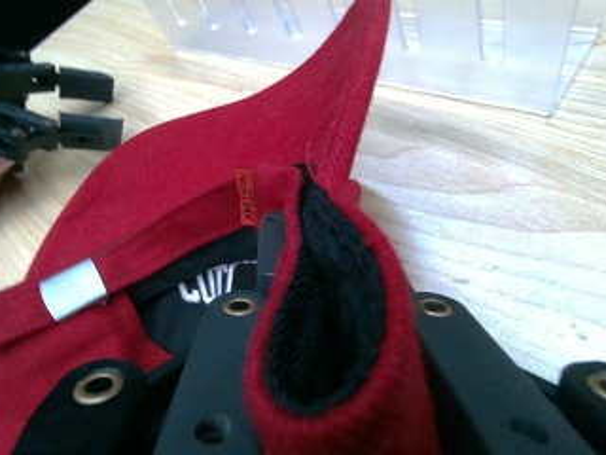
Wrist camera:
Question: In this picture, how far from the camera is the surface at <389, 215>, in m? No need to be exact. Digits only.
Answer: 0.19

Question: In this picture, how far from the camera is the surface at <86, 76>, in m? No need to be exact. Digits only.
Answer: 0.30

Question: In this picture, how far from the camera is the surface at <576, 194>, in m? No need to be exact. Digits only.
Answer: 0.17

